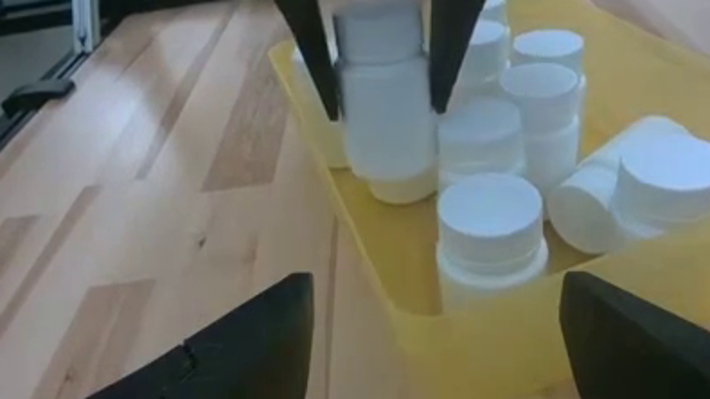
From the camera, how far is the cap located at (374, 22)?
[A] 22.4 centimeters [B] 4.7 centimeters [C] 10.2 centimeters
[A] 22.4 centimeters

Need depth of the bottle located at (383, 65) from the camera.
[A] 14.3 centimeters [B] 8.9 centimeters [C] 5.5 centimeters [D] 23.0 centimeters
[D] 23.0 centimeters

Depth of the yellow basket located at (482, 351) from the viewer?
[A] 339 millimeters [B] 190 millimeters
[B] 190 millimeters

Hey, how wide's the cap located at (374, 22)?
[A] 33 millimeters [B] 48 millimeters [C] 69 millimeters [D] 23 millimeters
[A] 33 millimeters

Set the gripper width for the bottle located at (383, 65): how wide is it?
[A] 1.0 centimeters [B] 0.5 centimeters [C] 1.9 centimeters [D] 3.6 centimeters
[D] 3.6 centimeters

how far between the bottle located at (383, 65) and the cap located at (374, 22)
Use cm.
1.7 centimeters

